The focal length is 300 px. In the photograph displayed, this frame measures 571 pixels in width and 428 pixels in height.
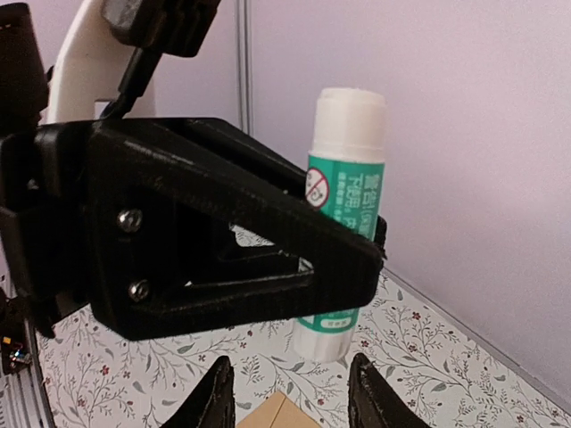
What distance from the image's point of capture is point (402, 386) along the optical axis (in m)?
0.423

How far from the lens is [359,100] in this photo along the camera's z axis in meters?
0.063

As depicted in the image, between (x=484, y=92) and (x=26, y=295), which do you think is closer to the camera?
(x=26, y=295)

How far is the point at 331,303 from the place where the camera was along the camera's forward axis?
0.231 feet

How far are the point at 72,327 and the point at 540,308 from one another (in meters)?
0.876

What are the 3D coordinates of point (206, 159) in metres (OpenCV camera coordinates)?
(-0.019, -0.012, 0.069)

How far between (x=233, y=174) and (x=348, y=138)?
2.7cm

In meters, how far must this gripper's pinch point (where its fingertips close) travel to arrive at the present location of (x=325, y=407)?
0.401

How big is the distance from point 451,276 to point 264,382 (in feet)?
1.292

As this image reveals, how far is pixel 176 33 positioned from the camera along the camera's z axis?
0.082m

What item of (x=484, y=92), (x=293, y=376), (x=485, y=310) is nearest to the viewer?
(x=484, y=92)

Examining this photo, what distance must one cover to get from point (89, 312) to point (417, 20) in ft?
2.643

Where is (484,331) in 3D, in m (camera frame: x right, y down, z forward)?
(0.396, 0.238, 0.487)

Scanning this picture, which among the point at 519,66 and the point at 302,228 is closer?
the point at 302,228

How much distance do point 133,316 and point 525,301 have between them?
0.579m

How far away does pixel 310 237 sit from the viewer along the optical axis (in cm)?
6.6

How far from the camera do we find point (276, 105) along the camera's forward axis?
2.448 feet

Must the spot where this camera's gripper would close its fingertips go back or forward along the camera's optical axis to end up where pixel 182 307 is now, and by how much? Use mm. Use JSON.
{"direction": "back", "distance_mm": 17}

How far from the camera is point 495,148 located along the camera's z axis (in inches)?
14.87

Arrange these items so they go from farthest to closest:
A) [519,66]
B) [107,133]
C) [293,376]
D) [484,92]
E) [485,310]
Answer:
[485,310] → [293,376] → [484,92] → [519,66] → [107,133]

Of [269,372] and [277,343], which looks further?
[277,343]

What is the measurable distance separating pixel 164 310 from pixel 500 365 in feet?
2.032

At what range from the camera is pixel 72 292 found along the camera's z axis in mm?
78

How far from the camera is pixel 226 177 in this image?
6.5 cm

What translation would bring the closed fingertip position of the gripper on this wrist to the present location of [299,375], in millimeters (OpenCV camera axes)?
(19, 214, 353)

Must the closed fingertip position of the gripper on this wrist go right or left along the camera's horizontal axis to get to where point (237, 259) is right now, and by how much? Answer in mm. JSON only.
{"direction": "left", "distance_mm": 20}

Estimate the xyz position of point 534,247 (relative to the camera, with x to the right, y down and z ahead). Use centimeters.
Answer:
(39.3, 5.6, 36.9)
